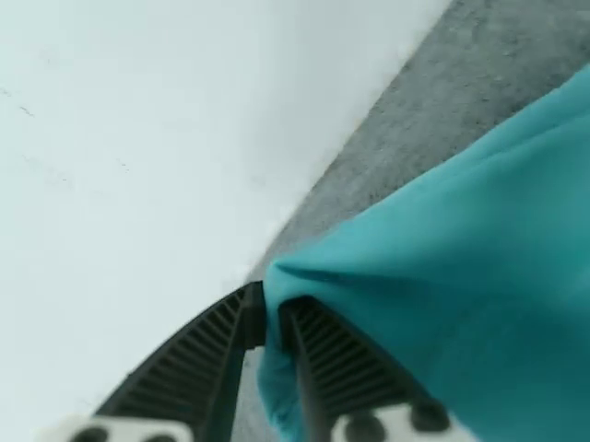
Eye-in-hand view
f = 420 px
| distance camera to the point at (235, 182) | 29 centimeters |
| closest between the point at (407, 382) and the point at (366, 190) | the point at (407, 382) |
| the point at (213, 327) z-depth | 11 centimeters |
